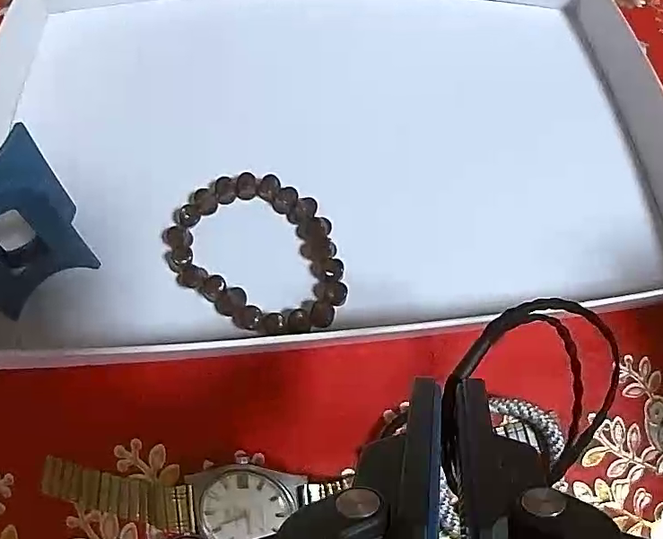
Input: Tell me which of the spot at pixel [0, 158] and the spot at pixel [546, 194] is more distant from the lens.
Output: the spot at pixel [546, 194]
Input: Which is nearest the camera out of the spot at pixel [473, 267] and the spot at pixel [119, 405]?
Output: the spot at pixel [119, 405]
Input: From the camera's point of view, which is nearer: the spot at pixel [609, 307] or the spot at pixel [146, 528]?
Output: the spot at pixel [146, 528]
